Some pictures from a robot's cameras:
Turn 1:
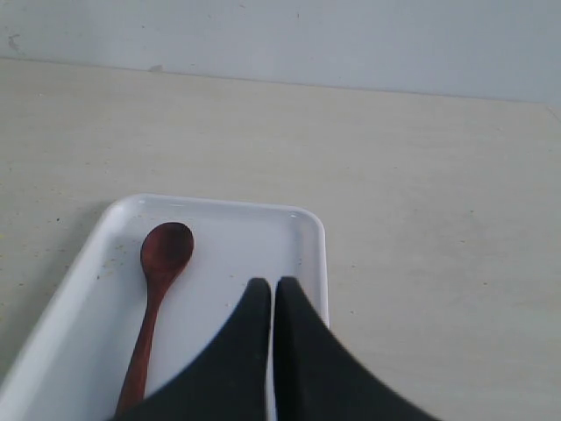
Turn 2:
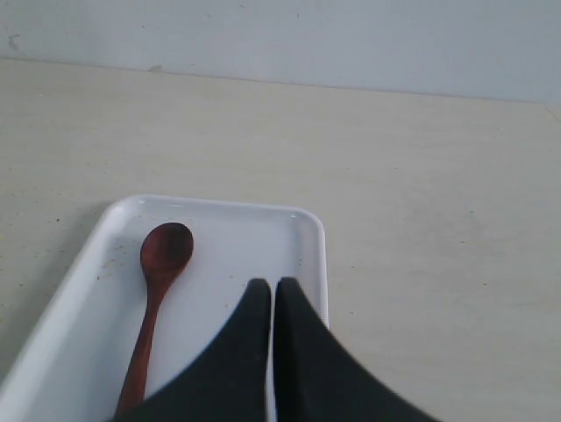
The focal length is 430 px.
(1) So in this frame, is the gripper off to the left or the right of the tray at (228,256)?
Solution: right
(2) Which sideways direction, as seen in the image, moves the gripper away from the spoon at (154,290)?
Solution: right
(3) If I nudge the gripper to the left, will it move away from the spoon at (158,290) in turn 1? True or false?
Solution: false
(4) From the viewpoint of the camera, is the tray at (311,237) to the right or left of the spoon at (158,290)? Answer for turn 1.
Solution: right
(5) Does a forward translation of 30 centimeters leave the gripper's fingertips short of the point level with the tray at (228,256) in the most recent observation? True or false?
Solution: false
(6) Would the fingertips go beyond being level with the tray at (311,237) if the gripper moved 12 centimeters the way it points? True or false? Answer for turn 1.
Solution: false
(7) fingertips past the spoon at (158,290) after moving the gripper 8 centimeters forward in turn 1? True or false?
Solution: false
